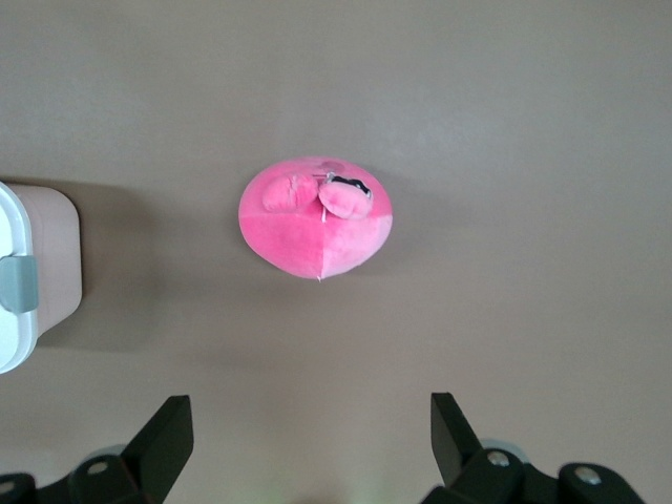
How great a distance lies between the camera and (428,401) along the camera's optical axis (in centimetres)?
63.6

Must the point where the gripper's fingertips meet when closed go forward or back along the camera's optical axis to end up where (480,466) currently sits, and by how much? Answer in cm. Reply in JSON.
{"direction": "back", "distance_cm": 6.2}

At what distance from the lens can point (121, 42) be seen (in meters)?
0.541

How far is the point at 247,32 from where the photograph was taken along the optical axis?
1.756 feet

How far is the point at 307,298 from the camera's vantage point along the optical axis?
608 millimetres

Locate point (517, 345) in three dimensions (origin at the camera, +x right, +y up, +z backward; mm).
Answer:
(272, -140, -615)

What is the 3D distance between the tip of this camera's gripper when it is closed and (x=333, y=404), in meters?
0.510

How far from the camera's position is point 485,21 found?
52.6 cm

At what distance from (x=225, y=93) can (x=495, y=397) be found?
0.602 m

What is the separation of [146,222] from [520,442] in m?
0.673

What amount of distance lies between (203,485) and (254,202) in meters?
0.512

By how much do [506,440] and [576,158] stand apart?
44.6cm

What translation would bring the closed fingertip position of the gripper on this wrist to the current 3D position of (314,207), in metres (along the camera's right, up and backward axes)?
(-0.014, 0.108, -0.259)

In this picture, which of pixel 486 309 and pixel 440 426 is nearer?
pixel 440 426

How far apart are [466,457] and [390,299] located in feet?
1.618

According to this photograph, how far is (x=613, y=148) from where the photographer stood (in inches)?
21.84

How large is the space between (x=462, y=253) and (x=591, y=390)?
0.999 ft

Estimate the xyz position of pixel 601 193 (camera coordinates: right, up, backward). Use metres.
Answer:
(0.370, 0.084, -0.567)

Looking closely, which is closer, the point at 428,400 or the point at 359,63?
the point at 359,63

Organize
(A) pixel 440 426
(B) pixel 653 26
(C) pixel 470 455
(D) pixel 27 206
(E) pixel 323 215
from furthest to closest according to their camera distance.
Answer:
(B) pixel 653 26 → (D) pixel 27 206 → (E) pixel 323 215 → (A) pixel 440 426 → (C) pixel 470 455

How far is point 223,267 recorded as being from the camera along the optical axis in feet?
1.971

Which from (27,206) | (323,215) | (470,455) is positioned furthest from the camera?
(27,206)

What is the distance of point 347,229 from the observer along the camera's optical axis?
442 mm

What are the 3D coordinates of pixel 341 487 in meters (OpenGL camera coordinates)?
(0.005, -0.390, -0.672)

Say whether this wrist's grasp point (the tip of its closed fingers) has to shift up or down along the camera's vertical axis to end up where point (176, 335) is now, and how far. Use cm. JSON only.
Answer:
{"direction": "down", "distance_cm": 6.6}

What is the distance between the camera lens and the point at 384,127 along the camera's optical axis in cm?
55.6

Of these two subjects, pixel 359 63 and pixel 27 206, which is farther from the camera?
pixel 359 63
